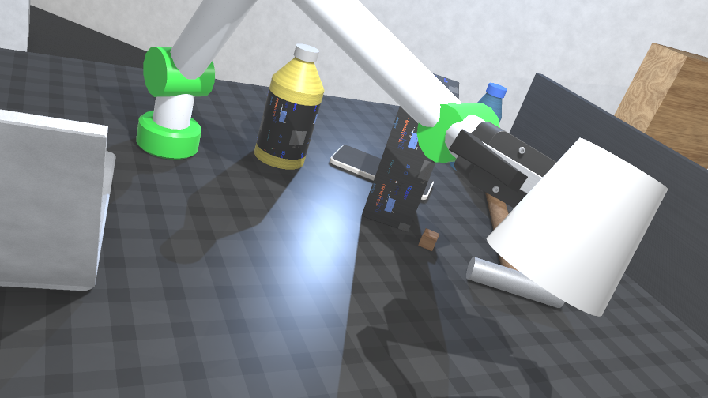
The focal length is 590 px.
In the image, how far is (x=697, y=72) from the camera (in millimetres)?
1828

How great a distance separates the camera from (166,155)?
2.308ft

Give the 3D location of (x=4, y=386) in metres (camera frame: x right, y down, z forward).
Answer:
(-0.227, 0.122, 0.382)

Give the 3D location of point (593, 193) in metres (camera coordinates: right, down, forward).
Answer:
(0.136, -0.003, 0.334)

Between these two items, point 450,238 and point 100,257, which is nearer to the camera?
point 100,257

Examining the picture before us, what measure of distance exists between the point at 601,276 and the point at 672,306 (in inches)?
30.78

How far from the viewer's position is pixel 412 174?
69.4cm

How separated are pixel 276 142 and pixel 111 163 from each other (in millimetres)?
207

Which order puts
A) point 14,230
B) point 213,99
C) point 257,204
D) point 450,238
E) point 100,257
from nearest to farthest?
point 14,230
point 100,257
point 257,204
point 450,238
point 213,99

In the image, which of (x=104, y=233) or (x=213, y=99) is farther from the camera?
(x=213, y=99)

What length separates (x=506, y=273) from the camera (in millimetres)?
659

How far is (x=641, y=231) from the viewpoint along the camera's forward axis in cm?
34.2

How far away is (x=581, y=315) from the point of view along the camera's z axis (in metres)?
0.676

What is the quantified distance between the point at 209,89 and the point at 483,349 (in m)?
0.428

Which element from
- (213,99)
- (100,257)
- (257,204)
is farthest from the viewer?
(213,99)

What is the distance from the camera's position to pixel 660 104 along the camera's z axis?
184.2cm

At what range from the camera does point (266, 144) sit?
76.8cm

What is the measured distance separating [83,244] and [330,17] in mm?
293

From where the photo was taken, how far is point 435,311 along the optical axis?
1.962 feet

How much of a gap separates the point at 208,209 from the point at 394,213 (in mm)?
223

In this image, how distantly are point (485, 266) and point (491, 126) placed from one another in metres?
0.259

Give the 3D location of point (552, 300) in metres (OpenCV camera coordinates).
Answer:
(0.223, 0.114, 0.660)

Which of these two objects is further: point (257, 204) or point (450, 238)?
point (450, 238)
